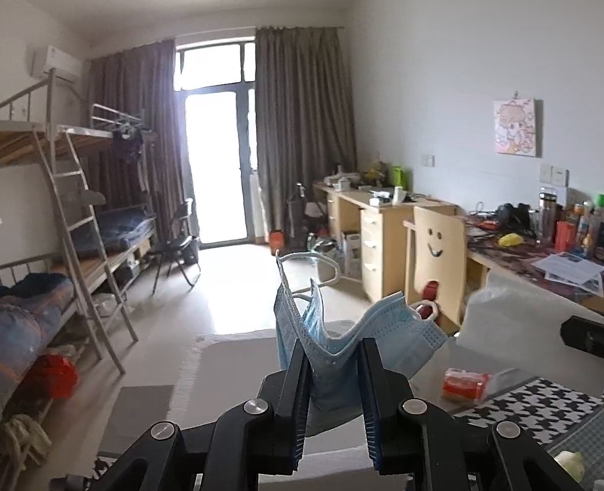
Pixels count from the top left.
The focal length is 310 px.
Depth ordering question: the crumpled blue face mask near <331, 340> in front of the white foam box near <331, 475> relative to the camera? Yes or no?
yes
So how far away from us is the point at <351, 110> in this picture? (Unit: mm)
It's about 3543 mm away.
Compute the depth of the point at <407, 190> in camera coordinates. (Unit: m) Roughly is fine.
Maybe 2.52 m.
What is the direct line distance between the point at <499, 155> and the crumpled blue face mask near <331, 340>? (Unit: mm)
About 1751 mm apart.
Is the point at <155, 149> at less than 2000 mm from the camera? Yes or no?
no
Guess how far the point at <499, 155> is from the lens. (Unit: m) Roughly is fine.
That's 1.40 m.
